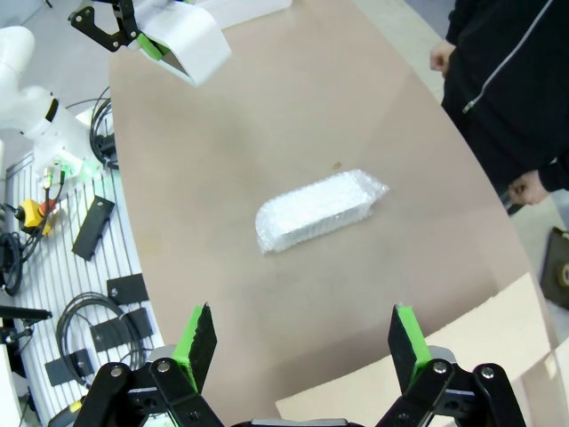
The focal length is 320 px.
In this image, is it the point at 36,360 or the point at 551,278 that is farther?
the point at 551,278

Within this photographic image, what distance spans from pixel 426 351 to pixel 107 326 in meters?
0.680

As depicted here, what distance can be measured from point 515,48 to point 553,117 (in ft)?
0.445

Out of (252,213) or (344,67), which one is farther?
(344,67)

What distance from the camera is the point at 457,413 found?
80 mm

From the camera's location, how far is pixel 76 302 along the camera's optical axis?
0.620 metres

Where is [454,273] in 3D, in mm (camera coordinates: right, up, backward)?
(260, -81, -443)

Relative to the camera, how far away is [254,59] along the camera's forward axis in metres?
0.595

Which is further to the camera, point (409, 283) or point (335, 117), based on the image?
point (335, 117)

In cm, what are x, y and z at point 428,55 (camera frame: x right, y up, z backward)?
(88.8, 102.4, -168.4)

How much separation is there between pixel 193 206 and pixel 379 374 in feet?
1.218

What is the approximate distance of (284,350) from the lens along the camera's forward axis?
17.05 inches

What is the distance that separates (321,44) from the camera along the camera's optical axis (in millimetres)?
593

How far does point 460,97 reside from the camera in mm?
593

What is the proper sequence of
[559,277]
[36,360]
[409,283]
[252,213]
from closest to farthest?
[409,283], [252,213], [36,360], [559,277]

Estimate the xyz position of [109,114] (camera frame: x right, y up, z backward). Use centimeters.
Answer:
(-46.6, 28.3, -74.0)

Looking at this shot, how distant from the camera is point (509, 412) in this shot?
61 millimetres

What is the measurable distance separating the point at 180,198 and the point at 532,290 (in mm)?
540

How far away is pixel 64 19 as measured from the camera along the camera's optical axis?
7.176ft

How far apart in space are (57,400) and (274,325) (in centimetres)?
60.9

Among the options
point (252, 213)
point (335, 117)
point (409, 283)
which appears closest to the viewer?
point (409, 283)

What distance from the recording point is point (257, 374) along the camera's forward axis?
1.397 feet

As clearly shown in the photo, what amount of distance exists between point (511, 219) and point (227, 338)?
161.1cm
